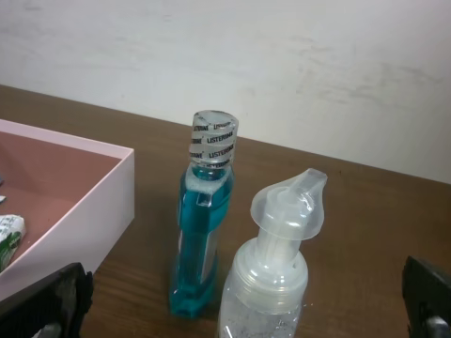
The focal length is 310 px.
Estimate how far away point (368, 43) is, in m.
0.521
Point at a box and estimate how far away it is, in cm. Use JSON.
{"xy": [65, 172], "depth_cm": 34.9}
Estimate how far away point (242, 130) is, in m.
0.635
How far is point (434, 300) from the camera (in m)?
0.078
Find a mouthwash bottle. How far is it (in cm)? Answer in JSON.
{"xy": [208, 177], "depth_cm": 21.2}
